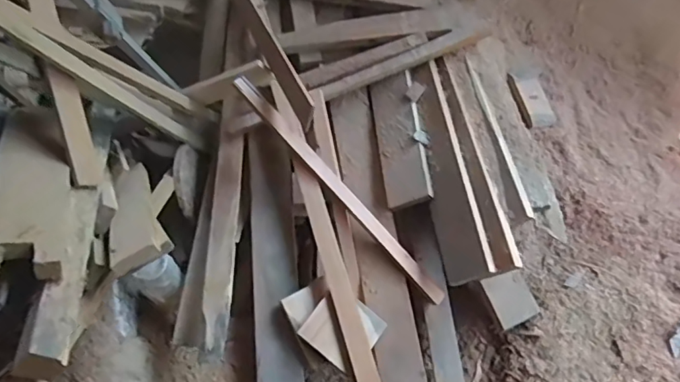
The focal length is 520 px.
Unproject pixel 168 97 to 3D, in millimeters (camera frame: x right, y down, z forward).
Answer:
(-450, -247, 1370)

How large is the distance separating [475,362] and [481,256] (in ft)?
1.006

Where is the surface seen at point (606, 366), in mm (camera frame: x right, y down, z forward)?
(634, 418, 1242)

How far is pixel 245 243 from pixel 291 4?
2.442 feet

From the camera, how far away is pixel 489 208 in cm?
121.7

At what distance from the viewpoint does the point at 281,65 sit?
1305mm

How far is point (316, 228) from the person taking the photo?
4.169 ft

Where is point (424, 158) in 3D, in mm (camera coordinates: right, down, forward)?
(213, -82, 1317)

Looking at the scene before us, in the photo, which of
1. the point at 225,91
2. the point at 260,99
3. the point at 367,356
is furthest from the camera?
the point at 225,91

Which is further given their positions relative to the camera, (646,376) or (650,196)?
(650,196)

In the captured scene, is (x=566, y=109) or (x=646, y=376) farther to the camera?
(x=566, y=109)

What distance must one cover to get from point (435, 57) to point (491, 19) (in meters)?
0.275

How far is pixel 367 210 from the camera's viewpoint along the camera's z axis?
1.296 metres

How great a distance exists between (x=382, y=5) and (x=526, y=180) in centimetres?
63.3

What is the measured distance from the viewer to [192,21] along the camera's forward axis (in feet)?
5.581

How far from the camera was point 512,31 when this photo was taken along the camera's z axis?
1.551 meters

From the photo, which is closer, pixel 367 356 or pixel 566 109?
pixel 367 356

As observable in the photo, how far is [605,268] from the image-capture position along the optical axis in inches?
51.89

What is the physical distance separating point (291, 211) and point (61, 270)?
0.659 metres

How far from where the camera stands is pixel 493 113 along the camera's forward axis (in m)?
1.356

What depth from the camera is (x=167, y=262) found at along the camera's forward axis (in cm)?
124.9

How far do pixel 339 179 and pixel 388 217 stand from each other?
0.515ft

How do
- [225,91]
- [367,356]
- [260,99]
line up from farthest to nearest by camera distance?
[225,91]
[260,99]
[367,356]
